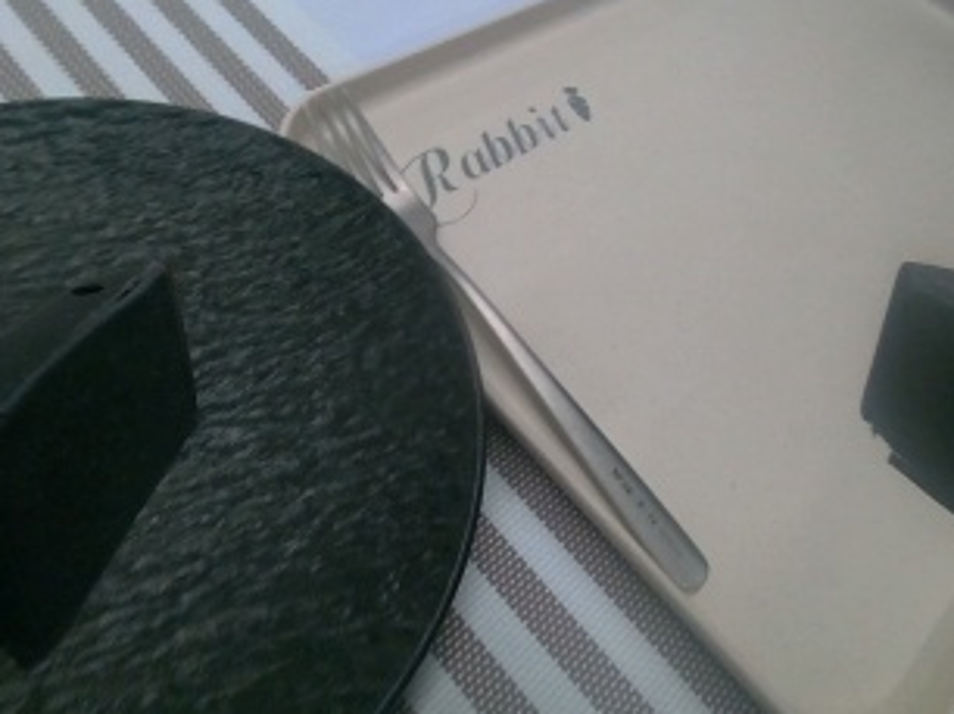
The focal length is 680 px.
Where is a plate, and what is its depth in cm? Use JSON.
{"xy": [263, 609], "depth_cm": 15.0}
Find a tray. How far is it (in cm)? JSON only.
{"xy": [693, 144], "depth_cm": 27.5}
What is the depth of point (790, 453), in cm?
21.2
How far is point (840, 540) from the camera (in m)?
0.200
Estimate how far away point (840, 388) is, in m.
0.227
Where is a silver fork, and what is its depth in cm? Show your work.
Location: (350, 144)
Opposite edges: (316, 101), (694, 589)
Apparent size = √((694 − 316)² + (589 − 101)²) = 617 px
Actual size ≈ 20.1 cm
Depth = focal length × actual size / apparent size = 680 × 20.1 / 617 = 22.2 cm
